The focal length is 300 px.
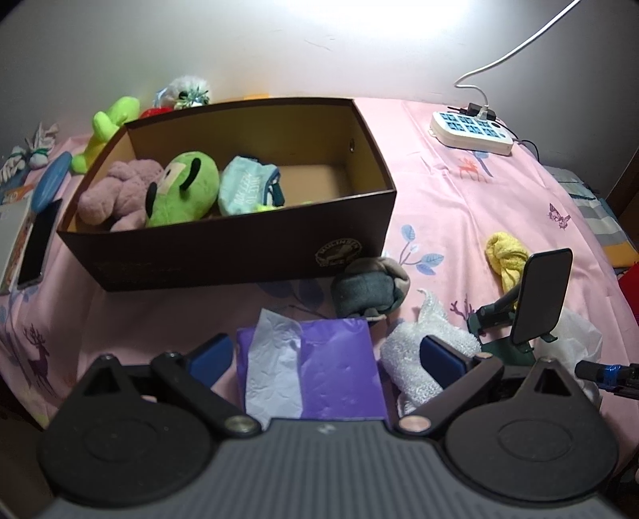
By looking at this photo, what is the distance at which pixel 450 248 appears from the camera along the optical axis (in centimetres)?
34.9

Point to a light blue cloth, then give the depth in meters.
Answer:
[248, 184], 0.368 meters

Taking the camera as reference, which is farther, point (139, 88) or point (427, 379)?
point (139, 88)

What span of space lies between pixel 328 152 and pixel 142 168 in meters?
0.263

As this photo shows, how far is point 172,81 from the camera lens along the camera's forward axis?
481 mm

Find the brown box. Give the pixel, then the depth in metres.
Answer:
(224, 244), 0.236 metres

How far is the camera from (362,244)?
276 mm

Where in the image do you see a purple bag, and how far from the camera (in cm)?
(340,371), 19.3 cm

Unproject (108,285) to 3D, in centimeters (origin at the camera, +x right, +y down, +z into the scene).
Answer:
(-25.2, 2.4, 26.9)

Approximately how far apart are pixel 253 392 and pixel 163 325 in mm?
161

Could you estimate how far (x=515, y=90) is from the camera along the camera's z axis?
588 millimetres

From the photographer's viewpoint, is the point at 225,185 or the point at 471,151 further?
the point at 471,151

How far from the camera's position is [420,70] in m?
0.552

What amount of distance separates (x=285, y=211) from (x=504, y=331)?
0.265 m

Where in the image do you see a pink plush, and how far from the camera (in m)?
(120,188), 0.273 m

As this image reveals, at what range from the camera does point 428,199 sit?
40.1 cm

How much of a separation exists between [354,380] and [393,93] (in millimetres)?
642

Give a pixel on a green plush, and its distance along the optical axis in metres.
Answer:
[184,188], 0.287 metres

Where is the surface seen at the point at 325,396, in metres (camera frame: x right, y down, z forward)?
(-0.003, 0.085, 0.180)

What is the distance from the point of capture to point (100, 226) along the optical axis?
0.835ft

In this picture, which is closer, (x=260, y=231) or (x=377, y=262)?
(x=260, y=231)

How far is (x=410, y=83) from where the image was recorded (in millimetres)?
579
